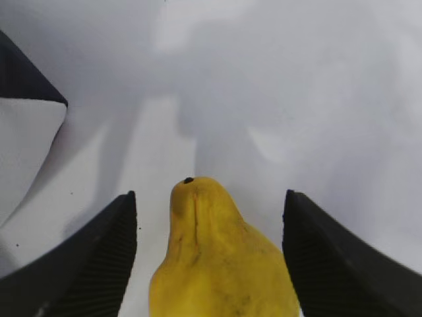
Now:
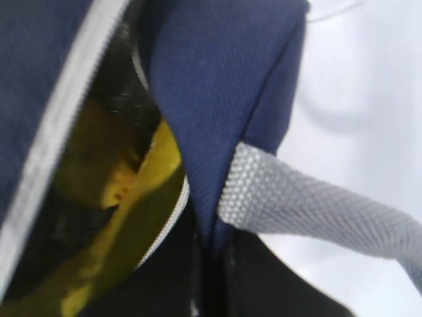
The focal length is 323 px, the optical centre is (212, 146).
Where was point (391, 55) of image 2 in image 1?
[395, 154]
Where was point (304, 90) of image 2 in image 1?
[263, 182]
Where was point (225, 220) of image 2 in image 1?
moved
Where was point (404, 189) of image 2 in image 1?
out of view
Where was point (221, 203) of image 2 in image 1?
moved
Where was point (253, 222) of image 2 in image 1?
moved
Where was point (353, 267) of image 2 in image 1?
out of view
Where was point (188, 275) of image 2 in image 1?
on the gripper
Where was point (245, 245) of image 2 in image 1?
on the gripper
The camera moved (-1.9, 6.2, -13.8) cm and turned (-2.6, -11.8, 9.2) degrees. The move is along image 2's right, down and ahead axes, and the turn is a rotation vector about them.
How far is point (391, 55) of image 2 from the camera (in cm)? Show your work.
Same point in image 1: (395, 154)
Lens distortion: small
Corrected for the turn = (395, 154) rotated by (2.6, 11.8, -9.2) degrees = (494, 99)
Shift in x = 494 - 391 = 103 px
Pixels from centre = 494 - 212 = 282 px
Depth = (focal length * move right - pixels from centre * move ahead) / shift = (323 * (-1.9) - 282 * (-13.8)) / 103 = (-613.7 - (-3891.6)) / 103 = 3277.9 / 103 = 31.8 cm
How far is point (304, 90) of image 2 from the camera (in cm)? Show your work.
Same point in image 1: (263, 182)
Lens distortion: small
Corrected for the turn = (263, 182) rotated by (2.6, 11.8, -9.2) degrees = (338, 154)
Shift in y = 154 - 90 = 64 px
Pixels from centre = 154 - 146 = 8 px
Depth = (focal length * move down - pixels from centre * move ahead) / shift = (323 * 6.2 - 8 * (-13.8)) / 64 = (2002.6 - (-110.4)) / 64 = 2113 / 64 = 33.0 cm
